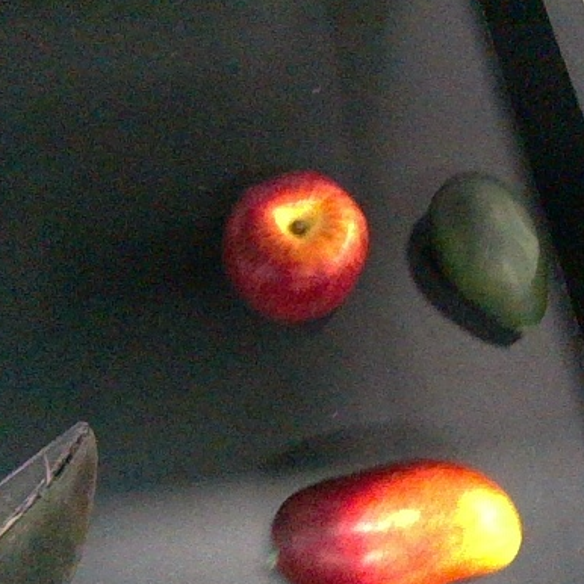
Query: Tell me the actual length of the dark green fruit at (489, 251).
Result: 0.098 metres
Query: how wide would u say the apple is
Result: 0.080 metres
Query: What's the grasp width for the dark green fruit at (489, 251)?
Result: 0.057 metres
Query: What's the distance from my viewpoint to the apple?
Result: 0.310 metres
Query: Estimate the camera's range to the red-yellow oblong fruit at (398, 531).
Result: 0.275 metres
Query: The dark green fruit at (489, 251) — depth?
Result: 0.334 metres
